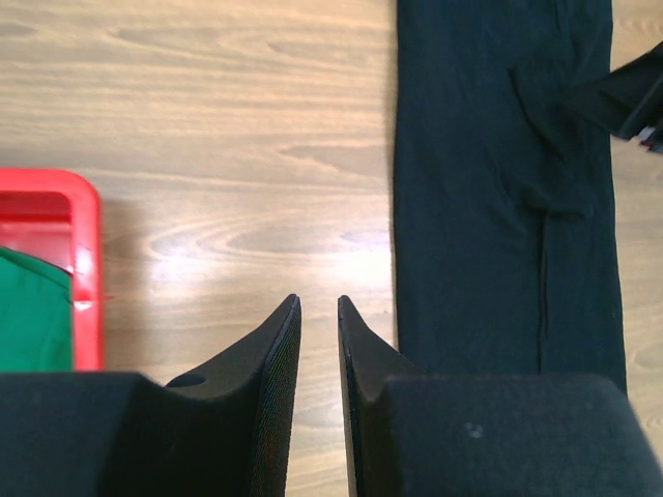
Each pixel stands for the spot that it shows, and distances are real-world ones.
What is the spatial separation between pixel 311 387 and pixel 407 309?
0.107m

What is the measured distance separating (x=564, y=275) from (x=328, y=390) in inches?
10.28

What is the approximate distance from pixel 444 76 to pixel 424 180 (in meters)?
0.105

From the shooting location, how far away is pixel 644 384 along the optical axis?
430 mm

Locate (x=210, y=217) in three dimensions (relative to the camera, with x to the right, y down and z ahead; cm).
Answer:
(-9.8, -2.8, 32.1)

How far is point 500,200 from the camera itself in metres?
0.386

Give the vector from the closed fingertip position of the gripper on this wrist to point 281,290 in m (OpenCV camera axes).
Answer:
(-0.037, 0.011, 0.183)

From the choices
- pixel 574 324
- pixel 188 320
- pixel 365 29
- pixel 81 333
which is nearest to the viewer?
pixel 81 333

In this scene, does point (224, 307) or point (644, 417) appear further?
point (644, 417)

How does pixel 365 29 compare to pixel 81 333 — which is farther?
pixel 365 29

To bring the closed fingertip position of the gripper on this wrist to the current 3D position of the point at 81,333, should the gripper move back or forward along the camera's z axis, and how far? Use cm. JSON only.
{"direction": "forward", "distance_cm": 7.3}

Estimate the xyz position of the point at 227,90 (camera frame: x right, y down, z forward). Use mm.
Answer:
(-88, -134, 332)

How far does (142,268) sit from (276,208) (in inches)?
4.44

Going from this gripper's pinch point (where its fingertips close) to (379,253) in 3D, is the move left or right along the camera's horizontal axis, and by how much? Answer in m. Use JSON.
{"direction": "right", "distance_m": 0.046}

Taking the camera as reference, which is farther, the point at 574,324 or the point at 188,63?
the point at 574,324

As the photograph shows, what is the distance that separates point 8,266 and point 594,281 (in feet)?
1.658

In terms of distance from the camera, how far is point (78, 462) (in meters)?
0.030

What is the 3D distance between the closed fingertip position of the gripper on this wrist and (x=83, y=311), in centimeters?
15.3

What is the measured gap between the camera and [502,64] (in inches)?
15.92

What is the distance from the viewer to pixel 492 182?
0.385 metres

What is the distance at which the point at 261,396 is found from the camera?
72mm

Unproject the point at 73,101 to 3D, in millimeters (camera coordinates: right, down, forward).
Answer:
(-196, -114, 301)

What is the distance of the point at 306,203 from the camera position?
343 millimetres

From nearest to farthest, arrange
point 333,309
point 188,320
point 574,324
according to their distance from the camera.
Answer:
point 188,320, point 333,309, point 574,324

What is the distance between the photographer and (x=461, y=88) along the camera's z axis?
0.387 metres

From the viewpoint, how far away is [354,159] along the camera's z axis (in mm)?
358

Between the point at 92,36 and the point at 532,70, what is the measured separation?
0.404 metres
